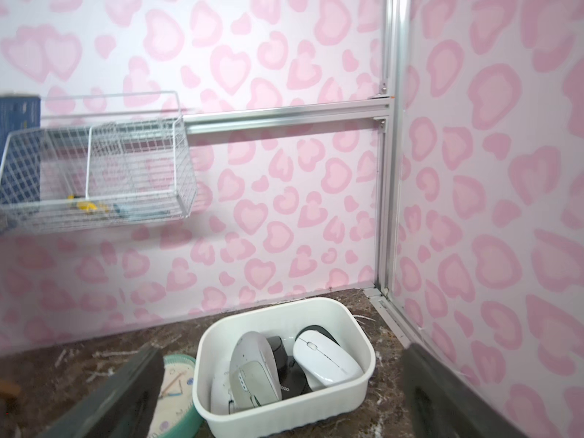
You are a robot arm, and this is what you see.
Which of these is closer to the viewer: the surface at [131, 371] or the surface at [122, 205]?
(A) the surface at [131, 371]
(B) the surface at [122, 205]
A
Range to the surface at [257, 214]?
(A) 245 mm
(B) 531 mm
(C) 1150 mm
B
Work out whether the surface at [255, 81] or the surface at [534, 265] is the more distant one.
(A) the surface at [534, 265]
(B) the surface at [255, 81]
B
Find the depth of the surface at [284, 289].
(A) 422 mm
(B) 593 mm
(C) 834 mm
B
